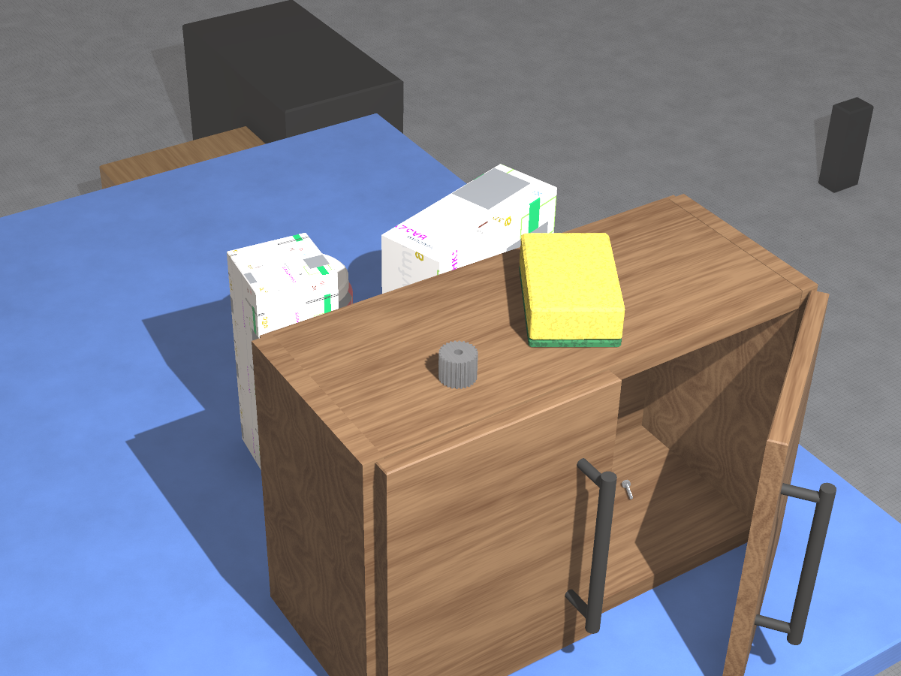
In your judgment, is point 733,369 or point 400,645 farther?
point 733,369

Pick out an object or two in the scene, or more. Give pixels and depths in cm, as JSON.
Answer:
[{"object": "gear", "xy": [458, 364], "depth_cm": 98.2}]

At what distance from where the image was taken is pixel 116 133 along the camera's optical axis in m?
3.556

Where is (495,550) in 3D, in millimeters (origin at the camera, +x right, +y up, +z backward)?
(32, -148, -1026)

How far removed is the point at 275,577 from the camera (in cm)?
115.3

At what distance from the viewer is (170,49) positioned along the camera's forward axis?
3935 mm

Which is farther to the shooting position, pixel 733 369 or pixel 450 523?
pixel 733 369

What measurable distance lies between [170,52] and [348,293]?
2749mm

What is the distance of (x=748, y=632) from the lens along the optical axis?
3.466 ft

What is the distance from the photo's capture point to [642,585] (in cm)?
118.4

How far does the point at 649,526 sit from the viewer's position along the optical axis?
48.48 inches

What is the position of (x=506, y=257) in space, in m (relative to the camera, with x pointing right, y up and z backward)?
(0.043, 0.061, -1.126)

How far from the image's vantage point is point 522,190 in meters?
1.249

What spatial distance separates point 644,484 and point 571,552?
213 millimetres

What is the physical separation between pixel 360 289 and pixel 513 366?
542mm

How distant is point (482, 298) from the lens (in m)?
1.080

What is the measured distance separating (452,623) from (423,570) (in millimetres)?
70

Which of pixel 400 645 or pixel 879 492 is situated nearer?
pixel 400 645
